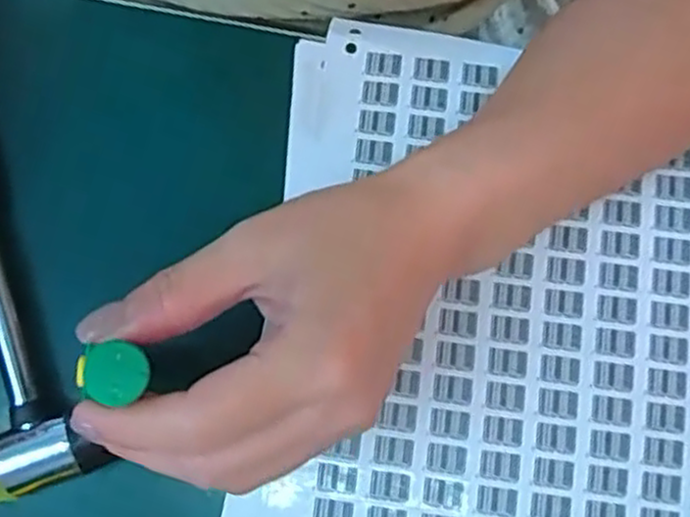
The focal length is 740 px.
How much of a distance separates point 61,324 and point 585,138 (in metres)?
0.205

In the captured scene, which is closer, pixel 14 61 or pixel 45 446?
pixel 45 446

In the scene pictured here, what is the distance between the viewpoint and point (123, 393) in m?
0.197

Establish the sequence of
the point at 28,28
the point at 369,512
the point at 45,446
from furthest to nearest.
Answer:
the point at 28,28 > the point at 369,512 > the point at 45,446

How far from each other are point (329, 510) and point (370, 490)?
1.7 centimetres

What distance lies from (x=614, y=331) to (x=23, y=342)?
229 millimetres

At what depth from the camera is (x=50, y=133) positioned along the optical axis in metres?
0.301

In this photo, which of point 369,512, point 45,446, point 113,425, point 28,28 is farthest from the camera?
point 28,28

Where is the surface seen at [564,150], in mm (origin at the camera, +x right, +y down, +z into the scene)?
(72, -36, 256)

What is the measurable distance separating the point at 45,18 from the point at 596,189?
0.235m

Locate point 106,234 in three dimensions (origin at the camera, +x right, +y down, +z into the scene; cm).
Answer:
(-9.8, -1.0, 29.5)

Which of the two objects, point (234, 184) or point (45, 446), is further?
point (234, 184)

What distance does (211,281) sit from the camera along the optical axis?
0.218m

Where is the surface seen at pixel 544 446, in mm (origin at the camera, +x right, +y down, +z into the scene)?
(75, 72, 290)

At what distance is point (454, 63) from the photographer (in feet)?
1.050

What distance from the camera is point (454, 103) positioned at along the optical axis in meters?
0.315

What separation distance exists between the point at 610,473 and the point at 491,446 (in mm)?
45

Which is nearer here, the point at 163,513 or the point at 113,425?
the point at 113,425

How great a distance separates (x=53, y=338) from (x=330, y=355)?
5.28 inches

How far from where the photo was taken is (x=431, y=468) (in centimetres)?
28.5

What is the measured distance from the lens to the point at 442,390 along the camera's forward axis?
29.1 centimetres

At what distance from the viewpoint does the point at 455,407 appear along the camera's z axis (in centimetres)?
29.0

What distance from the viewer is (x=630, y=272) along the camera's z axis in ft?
1.004
